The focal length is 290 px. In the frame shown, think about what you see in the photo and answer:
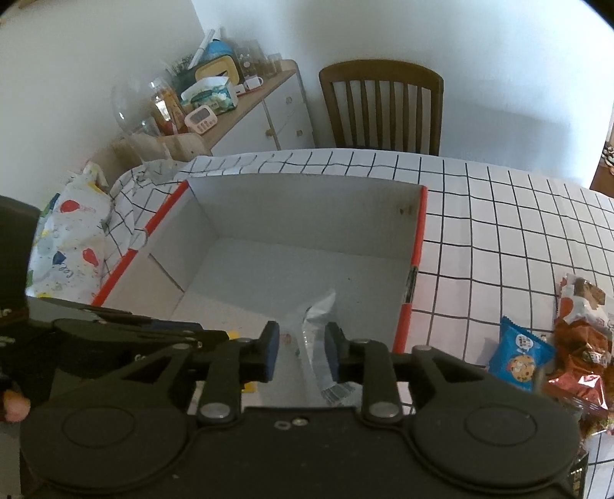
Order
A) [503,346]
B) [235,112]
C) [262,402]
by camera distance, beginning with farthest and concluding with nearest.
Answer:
[235,112], [262,402], [503,346]

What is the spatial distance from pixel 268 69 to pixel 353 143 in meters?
0.439

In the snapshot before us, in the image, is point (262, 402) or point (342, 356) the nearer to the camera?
point (342, 356)

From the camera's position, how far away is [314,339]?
9.25 inches

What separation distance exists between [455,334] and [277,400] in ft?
0.579

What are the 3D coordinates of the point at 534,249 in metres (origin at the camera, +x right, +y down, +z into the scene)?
(0.282, -0.015, 0.261)

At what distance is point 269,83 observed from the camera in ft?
2.597

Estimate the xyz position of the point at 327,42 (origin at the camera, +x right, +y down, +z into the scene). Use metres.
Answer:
(0.090, -0.761, 0.771)

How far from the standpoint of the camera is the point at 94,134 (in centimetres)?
57.5

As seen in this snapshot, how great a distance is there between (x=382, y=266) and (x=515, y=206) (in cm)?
22.2

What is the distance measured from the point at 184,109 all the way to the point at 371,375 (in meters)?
0.738

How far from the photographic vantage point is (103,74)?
530 mm

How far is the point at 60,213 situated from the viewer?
405 millimetres

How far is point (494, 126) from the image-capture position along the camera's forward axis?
780 mm

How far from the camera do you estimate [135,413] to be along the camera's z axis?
0.049 meters

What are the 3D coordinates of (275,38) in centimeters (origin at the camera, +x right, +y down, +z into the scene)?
(-9.5, -81.2, 80.0)

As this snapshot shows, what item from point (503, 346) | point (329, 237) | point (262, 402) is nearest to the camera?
point (503, 346)

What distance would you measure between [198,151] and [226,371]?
0.592 meters

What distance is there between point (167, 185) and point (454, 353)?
1.852 feet

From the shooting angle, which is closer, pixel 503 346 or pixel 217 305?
pixel 503 346

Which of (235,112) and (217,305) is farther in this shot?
(235,112)

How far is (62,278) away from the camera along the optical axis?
1.021 feet

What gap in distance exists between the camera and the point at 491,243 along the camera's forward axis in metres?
0.284
